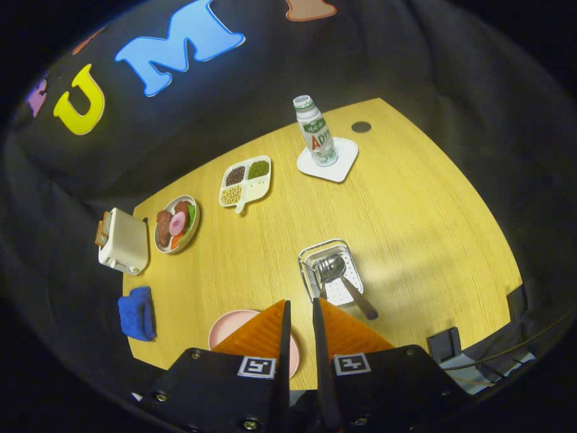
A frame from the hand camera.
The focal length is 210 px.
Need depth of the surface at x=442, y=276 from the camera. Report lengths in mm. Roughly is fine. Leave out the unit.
269
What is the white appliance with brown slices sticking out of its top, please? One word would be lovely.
Toaster
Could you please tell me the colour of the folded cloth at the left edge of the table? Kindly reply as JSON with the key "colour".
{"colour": "blue"}
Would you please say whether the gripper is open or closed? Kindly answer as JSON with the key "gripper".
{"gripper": "open"}
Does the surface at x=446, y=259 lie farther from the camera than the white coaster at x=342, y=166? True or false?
False.
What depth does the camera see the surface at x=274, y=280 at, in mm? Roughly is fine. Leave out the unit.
386
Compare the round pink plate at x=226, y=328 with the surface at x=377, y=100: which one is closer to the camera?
round pink plate at x=226, y=328
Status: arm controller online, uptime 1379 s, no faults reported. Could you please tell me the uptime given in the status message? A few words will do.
The uptime is 1379 s.
